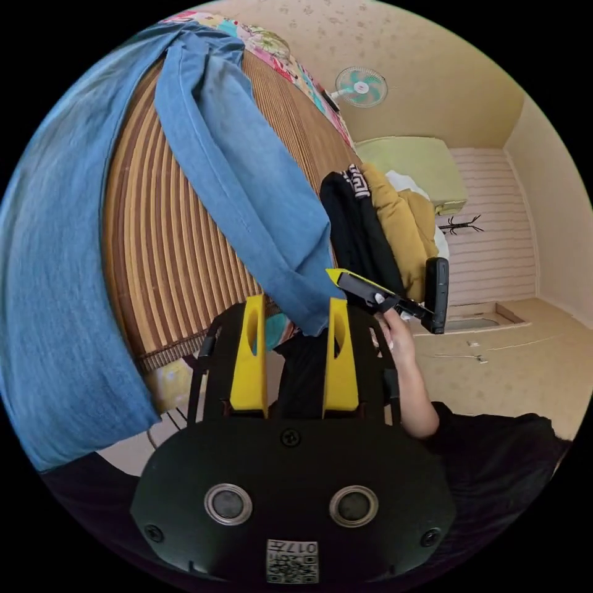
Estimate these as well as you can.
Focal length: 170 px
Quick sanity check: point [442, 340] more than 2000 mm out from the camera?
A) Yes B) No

B

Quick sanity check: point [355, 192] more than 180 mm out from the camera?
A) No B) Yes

B

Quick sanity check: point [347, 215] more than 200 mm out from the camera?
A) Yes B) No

A

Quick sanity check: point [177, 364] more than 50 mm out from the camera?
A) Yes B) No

A

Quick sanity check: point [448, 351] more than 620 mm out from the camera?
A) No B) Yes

B

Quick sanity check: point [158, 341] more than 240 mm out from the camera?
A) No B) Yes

A

